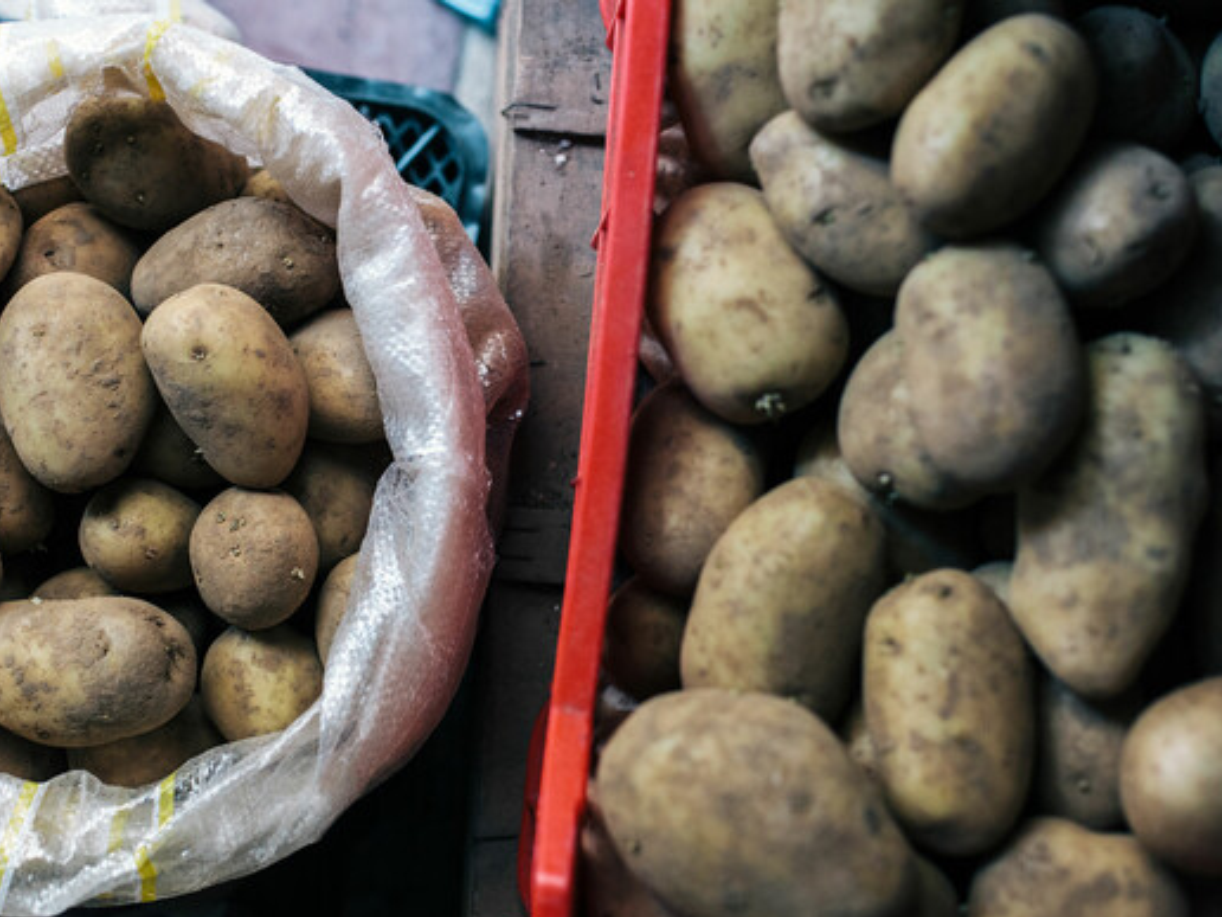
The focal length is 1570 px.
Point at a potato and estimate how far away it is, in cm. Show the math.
Location: (1114, 520)
Edges: (1076, 690), (1156, 344)
Apparent span = √((1156 − 1076)² + (690 − 344)²) = 355 px
True span ≈ 12.5 cm
Distance = focal length × true span / apparent span = 1570 × 12.5 / 355 = 55.3 cm
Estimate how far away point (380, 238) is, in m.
0.72
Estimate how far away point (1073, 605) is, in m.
0.55
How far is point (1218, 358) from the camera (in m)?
0.57
